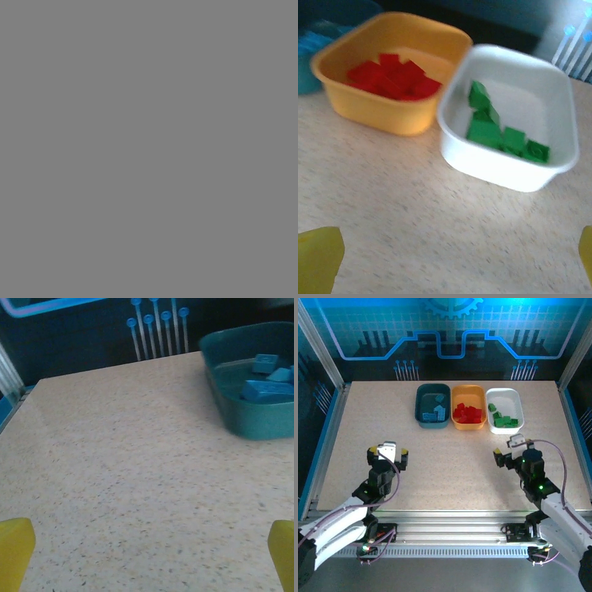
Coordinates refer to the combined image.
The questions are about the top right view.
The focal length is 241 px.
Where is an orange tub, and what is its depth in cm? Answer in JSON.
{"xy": [382, 113], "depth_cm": 27.9}
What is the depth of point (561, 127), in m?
0.319
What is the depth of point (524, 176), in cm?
25.4
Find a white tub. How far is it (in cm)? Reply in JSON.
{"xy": [493, 168], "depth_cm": 25.9}
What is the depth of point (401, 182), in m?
0.272
